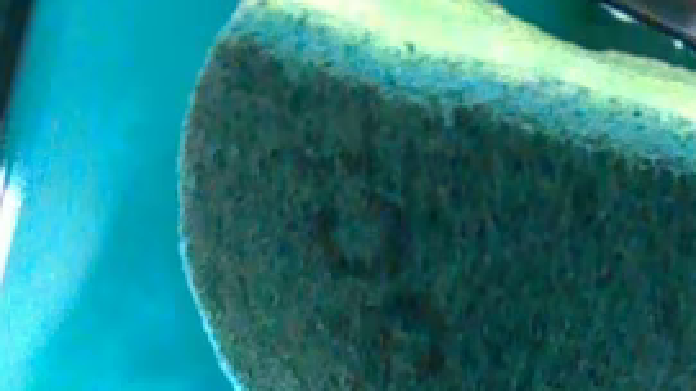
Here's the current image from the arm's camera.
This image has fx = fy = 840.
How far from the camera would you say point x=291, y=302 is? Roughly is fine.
0.08 metres or so.
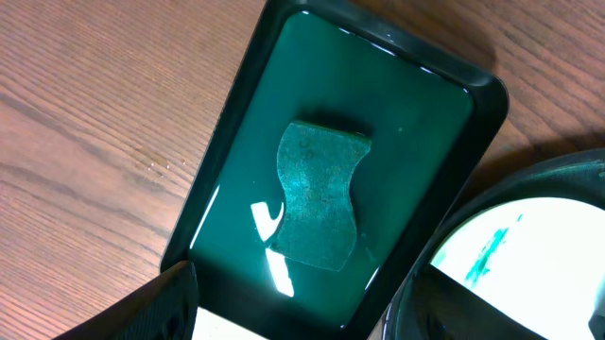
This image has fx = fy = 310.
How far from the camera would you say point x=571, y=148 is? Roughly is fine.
0.26 metres or so.
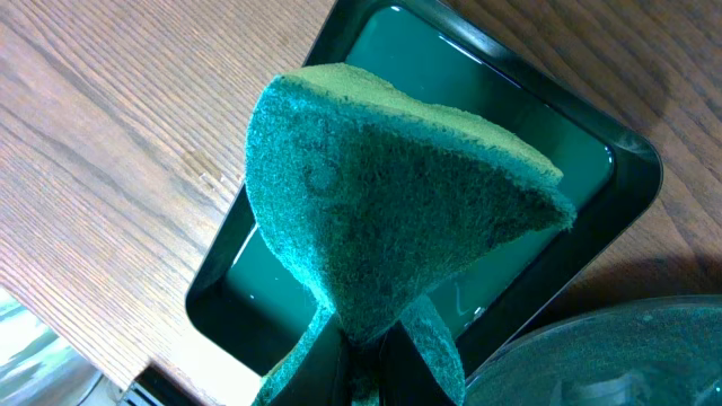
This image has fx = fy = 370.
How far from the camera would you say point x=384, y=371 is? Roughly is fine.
0.07 metres or so.
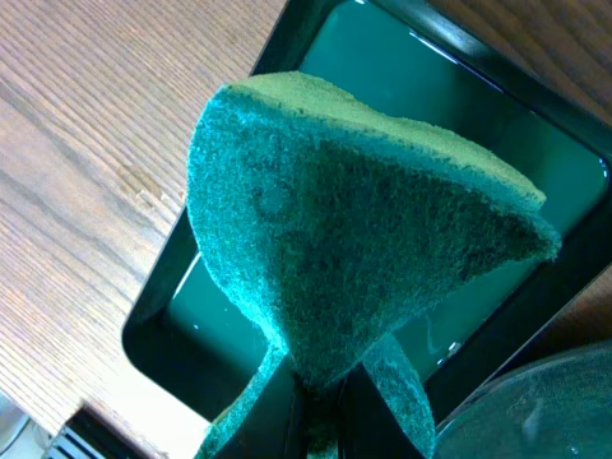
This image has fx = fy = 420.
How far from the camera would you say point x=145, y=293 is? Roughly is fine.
0.27 metres or so.
